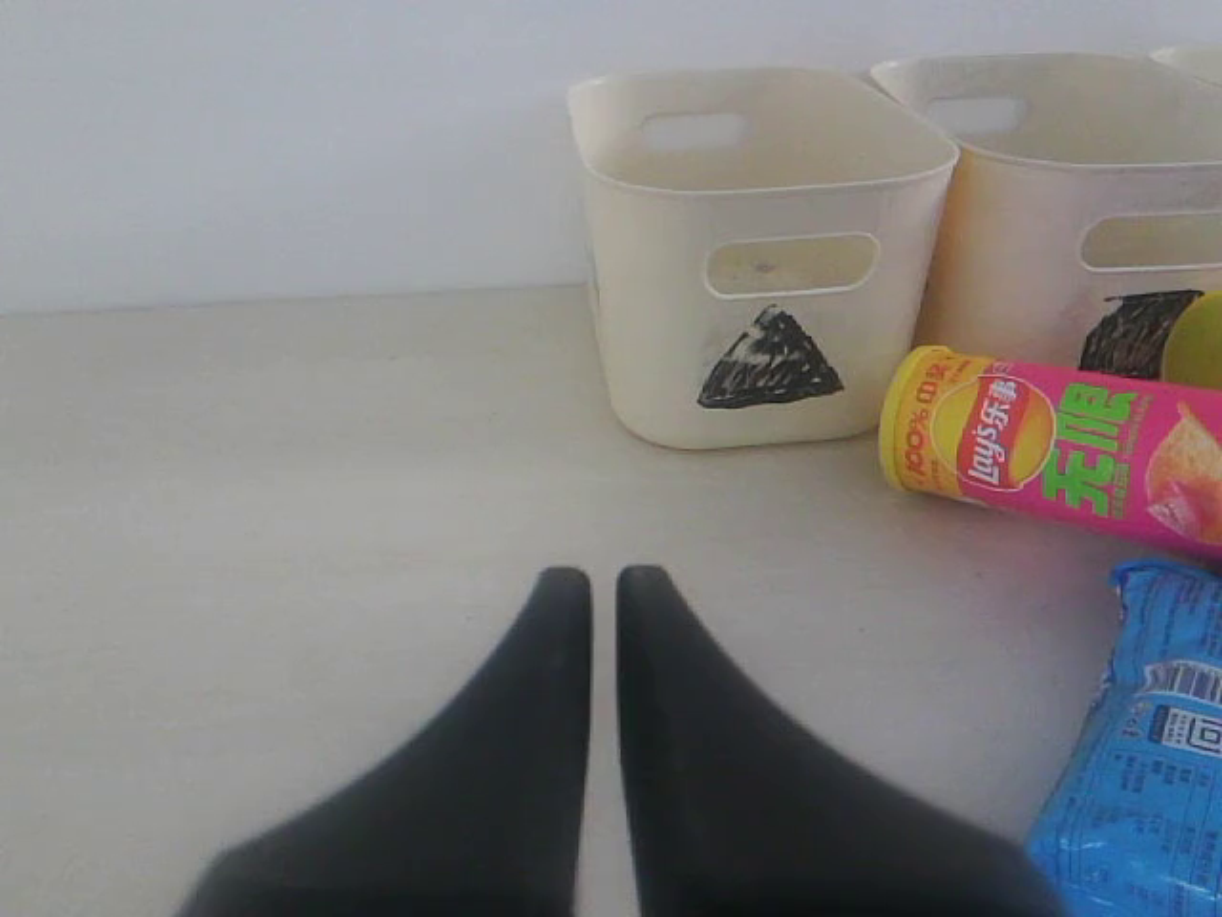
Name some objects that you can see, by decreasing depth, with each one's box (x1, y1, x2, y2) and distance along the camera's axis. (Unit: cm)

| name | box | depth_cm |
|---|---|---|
| white plastic storage bin | [1151, 46, 1222, 86] | 60.8 |
| yellow-green round object | [1161, 292, 1222, 390] | 44.5 |
| white plastic storage bin | [873, 53, 1222, 376] | 42.1 |
| white plastic storage bin | [569, 69, 957, 449] | 41.7 |
| pink chip can | [880, 348, 1222, 558] | 32.5 |
| blue plastic snack package | [1027, 562, 1222, 917] | 24.0 |

